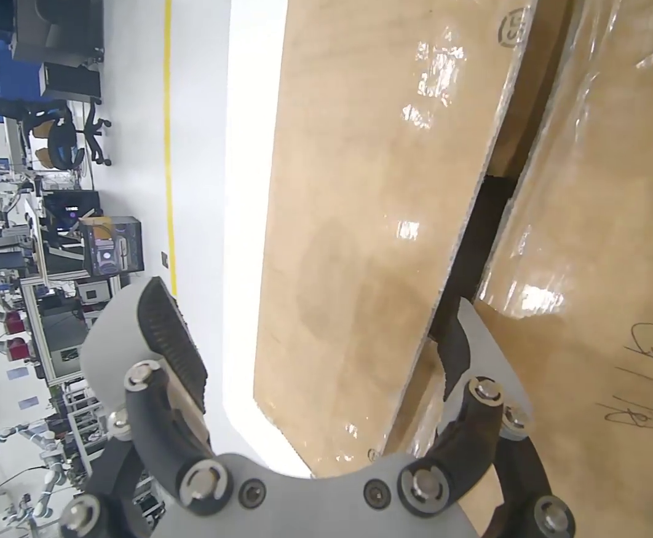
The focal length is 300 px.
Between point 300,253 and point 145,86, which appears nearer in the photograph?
point 300,253

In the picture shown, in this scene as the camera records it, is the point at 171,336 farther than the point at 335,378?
No

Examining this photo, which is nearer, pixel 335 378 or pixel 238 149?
pixel 335 378

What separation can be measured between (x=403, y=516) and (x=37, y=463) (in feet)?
19.460

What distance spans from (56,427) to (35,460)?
62.1 centimetres

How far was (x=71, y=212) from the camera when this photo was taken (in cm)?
310.0

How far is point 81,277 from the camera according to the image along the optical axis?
2554 millimetres

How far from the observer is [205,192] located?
5.643 ft

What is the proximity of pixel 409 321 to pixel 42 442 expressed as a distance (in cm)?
569.7

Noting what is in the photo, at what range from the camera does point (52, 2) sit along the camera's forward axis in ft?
7.003

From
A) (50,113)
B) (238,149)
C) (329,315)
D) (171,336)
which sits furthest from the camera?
(50,113)

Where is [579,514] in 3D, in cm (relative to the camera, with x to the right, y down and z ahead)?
(9.2, 8.8, 9.3)

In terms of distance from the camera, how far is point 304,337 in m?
0.169

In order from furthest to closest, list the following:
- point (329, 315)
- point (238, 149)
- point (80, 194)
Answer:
point (80, 194), point (238, 149), point (329, 315)

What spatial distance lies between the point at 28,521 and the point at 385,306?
5742 mm

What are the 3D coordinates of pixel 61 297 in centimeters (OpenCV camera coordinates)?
(-284.6, 29.5, 294.1)

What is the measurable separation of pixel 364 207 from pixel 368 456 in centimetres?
12.1

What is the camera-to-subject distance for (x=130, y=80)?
221.7 centimetres

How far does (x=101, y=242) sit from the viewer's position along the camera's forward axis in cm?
236.9

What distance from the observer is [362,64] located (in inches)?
4.77

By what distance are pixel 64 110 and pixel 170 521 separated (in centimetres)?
376.0

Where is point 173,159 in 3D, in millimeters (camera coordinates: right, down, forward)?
(-1007, -720, 1927)

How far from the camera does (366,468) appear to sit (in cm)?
6.0
